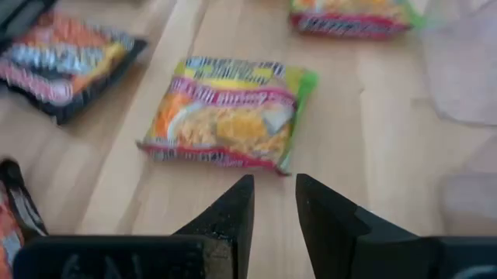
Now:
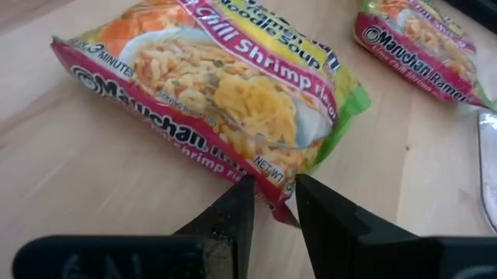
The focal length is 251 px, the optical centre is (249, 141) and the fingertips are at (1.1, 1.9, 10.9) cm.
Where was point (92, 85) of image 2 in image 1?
[162, 156]
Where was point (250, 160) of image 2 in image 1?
[249, 153]
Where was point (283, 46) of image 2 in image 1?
[242, 81]
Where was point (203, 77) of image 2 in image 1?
[208, 126]
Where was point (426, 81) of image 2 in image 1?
[361, 31]
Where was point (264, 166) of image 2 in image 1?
[257, 153]
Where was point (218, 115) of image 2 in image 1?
[224, 140]
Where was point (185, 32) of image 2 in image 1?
[190, 107]
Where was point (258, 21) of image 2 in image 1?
[223, 74]
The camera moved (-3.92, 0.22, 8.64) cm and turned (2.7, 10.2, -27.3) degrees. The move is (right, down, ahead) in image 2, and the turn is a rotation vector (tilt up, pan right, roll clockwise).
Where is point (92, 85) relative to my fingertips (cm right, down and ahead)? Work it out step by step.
Same point in image 1: (162, 156)
Lens distortion: small
Without the rotation = (162, 156) rotated by (-2.7, -10.2, 27.3) degrees = (110, 113)
Shift in y = 113 - 85 = 28 px
Pixels from centre = 113 - 141 = -28 px
Depth = (focal length * move down - pixels from centre * move ahead) / shift = (251 * 0.22 - (-28) * 8.64) / 28 = (55.22 - (-241.92)) / 28 = 297.14 / 28 = 10.6 cm
Right of the camera = (x - centre x) * depth / focal length = (92 - 249) * 10.6 / 251 = -6.6 cm
Down from the camera = (y - centre y) * depth / focal length = (85 - 141) * 10.6 / 251 = -2.4 cm
From the fingertips = (right, down, depth) - fingertips = (-6.6, -2.4, 10.6) - (1.1, 1.9, 10.9) = (-7.7, -4.3, -0.3) cm
Would closing now pinch that exact spot? no
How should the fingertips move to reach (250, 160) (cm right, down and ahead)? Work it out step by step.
Same point in image 1: (249, 153)
Lens distortion: small
Without the rotation = (249, 153) rotated by (-2.7, -10.2, 27.3) degrees = (197, 153)
Shift in x = 197 - 250 = -53 px
Pixels from centre = 197 - 249 = -52 px
Depth = (focal length * move right - pixels from centre * move ahead) / shift = (251 * (-3.92) - (-52) * 8.64) / (-53) = (-983.92 - (-449.28)) / (-53) = -534.64 / (-53) = 10.1 cm
Right of the camera = (x - centre x) * depth / focal length = (250 - 249) * 10.1 / 251 = 0.0 cm
Down from the camera = (y - centre y) * depth / focal length = (160 - 141) * 10.1 / 251 = 0.8 cm
From the fingertips = (right, down, depth) - fingertips = (0.0, 0.8, 10.1) - (1.1, 1.9, 10.9) = (-1.1, -1.1, -0.8) cm
Would closing now pinch that exact spot? maybe
